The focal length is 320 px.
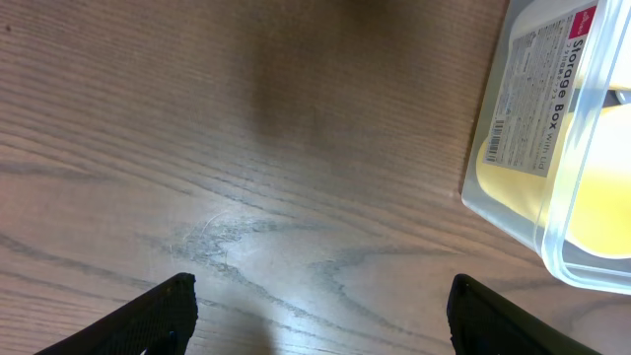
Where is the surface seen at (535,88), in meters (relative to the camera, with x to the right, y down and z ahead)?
(0.104, -0.046, 0.157)

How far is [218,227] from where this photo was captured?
22.4 centimetres

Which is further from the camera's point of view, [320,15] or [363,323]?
[363,323]

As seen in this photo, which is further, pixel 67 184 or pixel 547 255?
pixel 67 184

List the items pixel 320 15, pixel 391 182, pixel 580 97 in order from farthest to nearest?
pixel 391 182, pixel 320 15, pixel 580 97

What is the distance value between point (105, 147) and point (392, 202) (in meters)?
0.197

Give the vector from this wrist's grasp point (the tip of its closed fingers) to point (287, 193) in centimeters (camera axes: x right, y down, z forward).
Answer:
(-2.4, -2.5, 13.0)

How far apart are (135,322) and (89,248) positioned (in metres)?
0.193

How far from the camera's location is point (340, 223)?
0.764 ft

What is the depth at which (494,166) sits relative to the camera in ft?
0.596

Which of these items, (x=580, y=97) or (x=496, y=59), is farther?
(x=496, y=59)

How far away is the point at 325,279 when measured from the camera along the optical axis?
9.45 inches

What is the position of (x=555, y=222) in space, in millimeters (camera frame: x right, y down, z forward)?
(97, 17, 133)

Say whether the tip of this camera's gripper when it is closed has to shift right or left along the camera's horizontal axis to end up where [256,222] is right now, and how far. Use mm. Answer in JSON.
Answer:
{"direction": "left", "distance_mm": 46}

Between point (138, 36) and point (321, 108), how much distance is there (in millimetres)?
122

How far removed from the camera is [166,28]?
0.648 feet

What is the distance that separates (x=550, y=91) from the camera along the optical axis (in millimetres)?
144

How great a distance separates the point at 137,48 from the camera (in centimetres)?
19.8

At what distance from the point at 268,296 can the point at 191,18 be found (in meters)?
0.195

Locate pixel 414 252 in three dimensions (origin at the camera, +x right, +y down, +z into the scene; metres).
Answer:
(0.068, 0.054, 0.244)

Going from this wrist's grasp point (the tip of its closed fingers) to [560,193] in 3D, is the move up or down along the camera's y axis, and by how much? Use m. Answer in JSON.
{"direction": "up", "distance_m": 0.028}

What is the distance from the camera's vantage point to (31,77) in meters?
0.194

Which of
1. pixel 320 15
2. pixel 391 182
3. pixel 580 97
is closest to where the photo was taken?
pixel 580 97

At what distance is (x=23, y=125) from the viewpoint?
0.198 m

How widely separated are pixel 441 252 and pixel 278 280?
0.125 m

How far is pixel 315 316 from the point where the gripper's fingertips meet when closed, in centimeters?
16.5

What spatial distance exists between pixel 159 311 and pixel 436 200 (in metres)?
0.203
